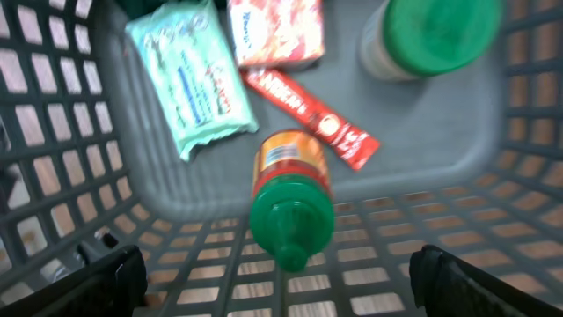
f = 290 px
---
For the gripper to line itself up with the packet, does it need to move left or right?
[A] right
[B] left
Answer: B
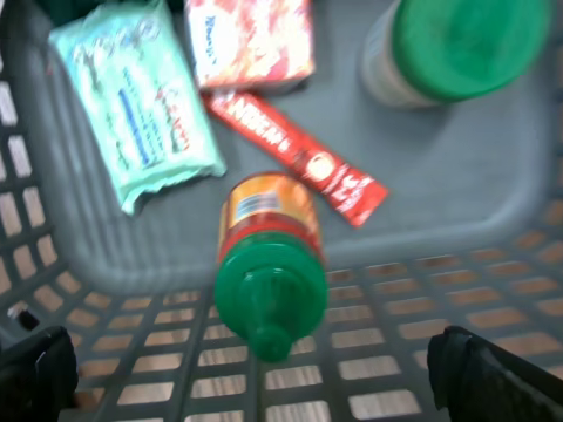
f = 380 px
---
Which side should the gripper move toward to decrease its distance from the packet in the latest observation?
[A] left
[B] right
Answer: A
